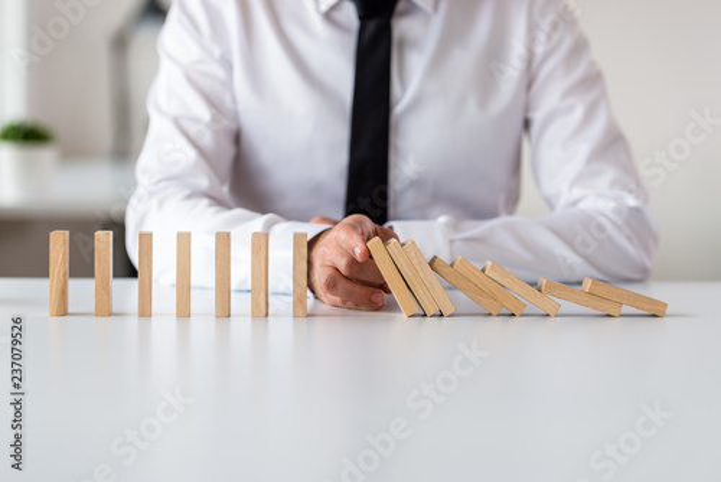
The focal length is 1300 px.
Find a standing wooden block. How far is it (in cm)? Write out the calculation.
Pixel: (59, 272)
Edges: (58, 315), (61, 231)
Size in the image = sqrt((61 - 58)**2 + (315 - 231)**2) = 84 px
Real size ~ 7.5 cm
Depth = focal length * real size / size in the image = 1300 * 7.5 / 84 = 116.1 cm
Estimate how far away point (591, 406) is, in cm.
94.3
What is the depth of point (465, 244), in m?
1.551
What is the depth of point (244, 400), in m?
0.934
